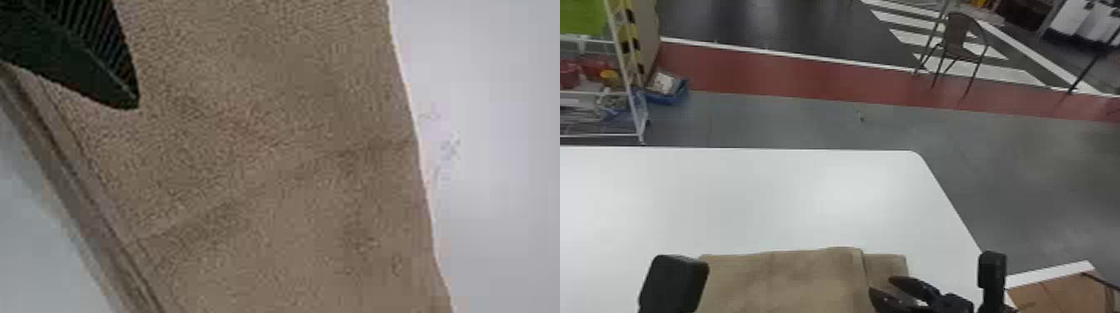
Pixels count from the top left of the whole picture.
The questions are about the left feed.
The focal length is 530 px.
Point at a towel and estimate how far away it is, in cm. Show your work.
Location: (290, 226)
Opposite edges: (95, 261), (425, 195)
Apparent span = √((425 − 95)² + (261 − 195)²) = 337 px
True span ≈ 18.2 cm
Depth = focal length × true span ÷ apparent span = 530 × 18.2 ÷ 337 = 28.6 cm
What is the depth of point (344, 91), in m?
0.268
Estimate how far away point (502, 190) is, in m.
0.395
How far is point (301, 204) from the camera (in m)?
0.284
